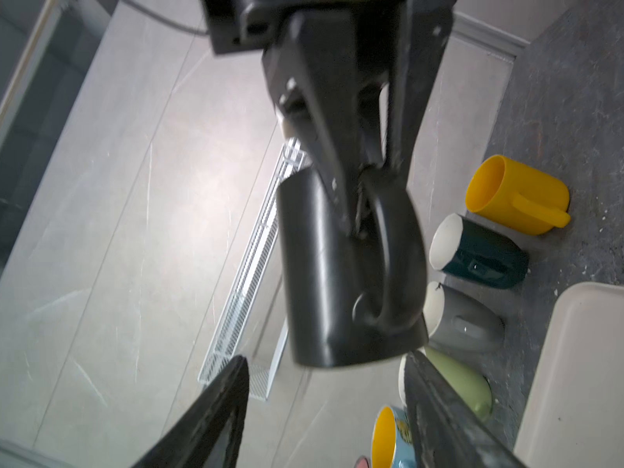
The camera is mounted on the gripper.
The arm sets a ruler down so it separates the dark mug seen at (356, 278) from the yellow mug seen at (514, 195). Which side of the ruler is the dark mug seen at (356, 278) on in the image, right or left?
left
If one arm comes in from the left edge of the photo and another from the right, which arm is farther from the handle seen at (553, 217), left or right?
left
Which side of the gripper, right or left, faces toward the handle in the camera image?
right
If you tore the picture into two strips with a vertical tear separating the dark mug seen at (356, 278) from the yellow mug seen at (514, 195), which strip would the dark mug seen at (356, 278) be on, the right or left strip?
left
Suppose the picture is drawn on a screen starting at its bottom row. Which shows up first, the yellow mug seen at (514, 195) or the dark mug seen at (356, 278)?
the dark mug
